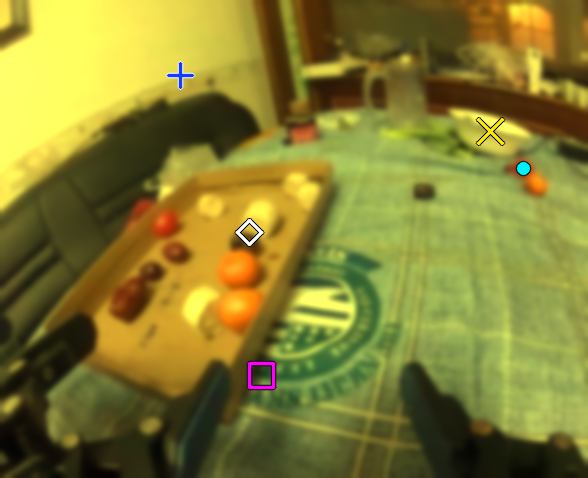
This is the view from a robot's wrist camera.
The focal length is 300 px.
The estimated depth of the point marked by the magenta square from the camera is 7 inches.
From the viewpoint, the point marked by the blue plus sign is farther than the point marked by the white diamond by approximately 40 inches.
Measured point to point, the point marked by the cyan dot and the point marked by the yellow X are 3 inches apart.
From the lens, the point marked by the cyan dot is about 13 inches away.
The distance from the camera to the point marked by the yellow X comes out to 15 inches.
